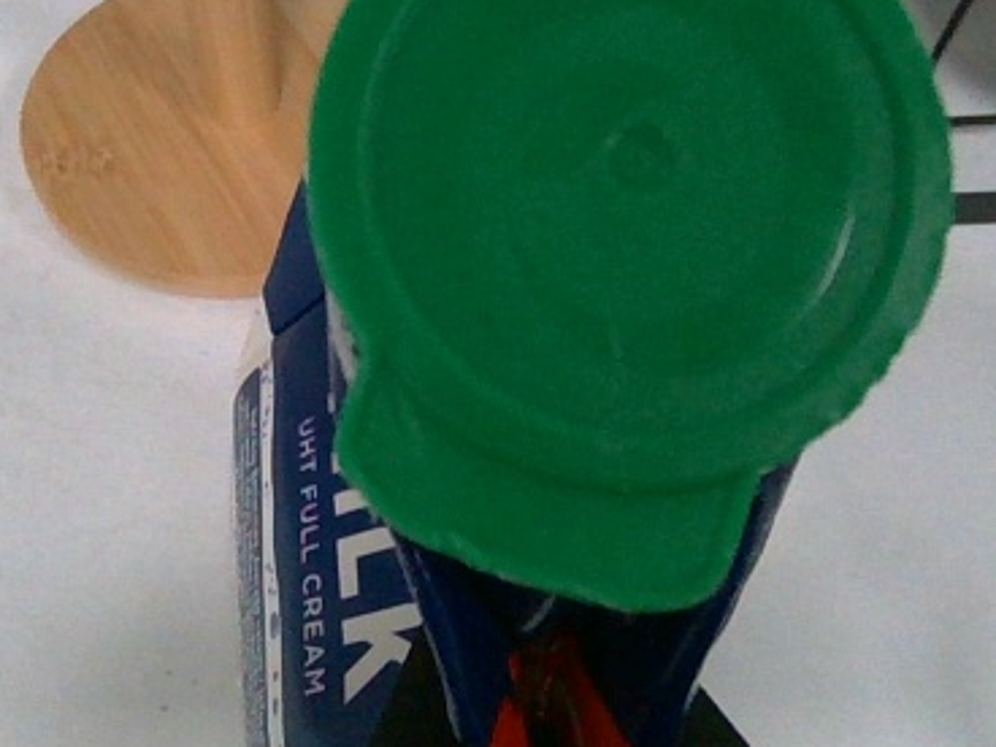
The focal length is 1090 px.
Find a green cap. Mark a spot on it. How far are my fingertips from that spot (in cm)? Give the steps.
Where the fingertips would meet: pixel (497, 524), depth: about 10.2 cm
Green cap: pixel (629, 155), depth: about 5.9 cm
Forward = object depth - fingertip depth = 5.9 - 10.2 = -4.3 cm
Right of the fingertips: about 0.3 cm
Down from the fingertips: about -2.9 cm
Distance = sqrt(forward^2 + right^2 + down^2) = sqrt((-4.3)^2 + 0.3^2 + (-2.9)^2) = 5.2 cm
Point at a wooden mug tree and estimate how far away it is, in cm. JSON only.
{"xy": [166, 109], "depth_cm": 30.4}
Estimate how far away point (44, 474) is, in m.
0.257
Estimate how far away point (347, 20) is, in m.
0.059
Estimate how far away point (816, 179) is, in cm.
5.7
